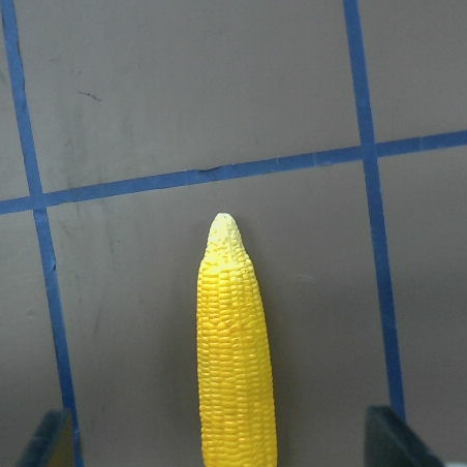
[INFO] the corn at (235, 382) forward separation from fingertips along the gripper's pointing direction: 0.139 m
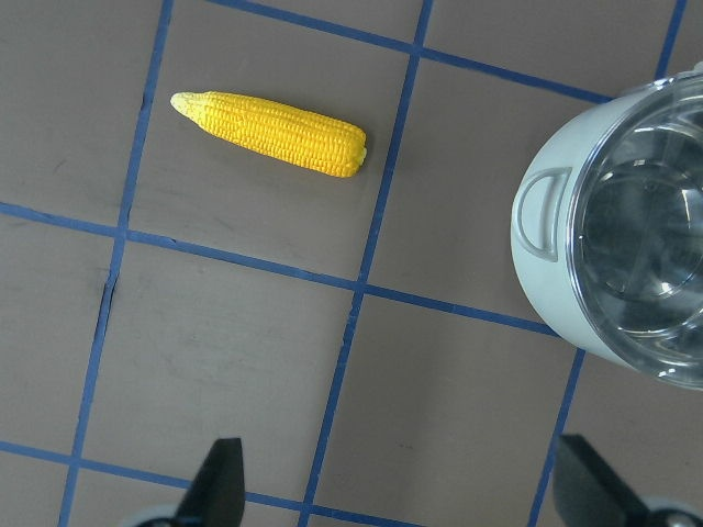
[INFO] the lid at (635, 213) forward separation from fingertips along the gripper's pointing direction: 0.328 m
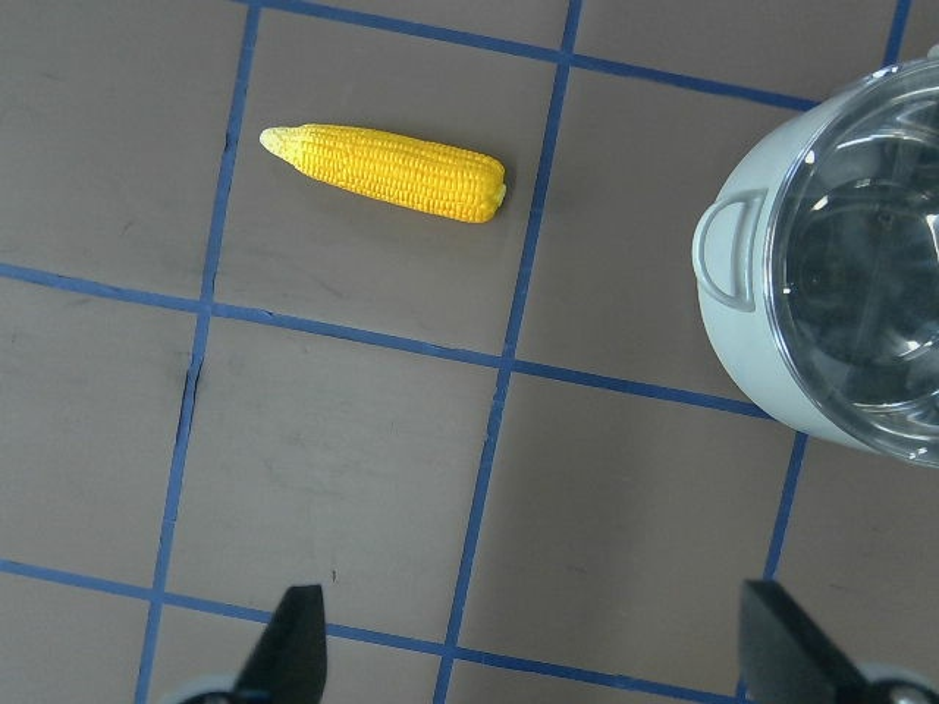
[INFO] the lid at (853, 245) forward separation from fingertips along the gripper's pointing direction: 0.339 m
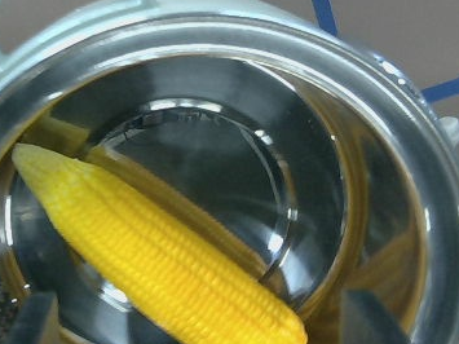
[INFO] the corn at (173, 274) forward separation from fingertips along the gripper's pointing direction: 0.123 m
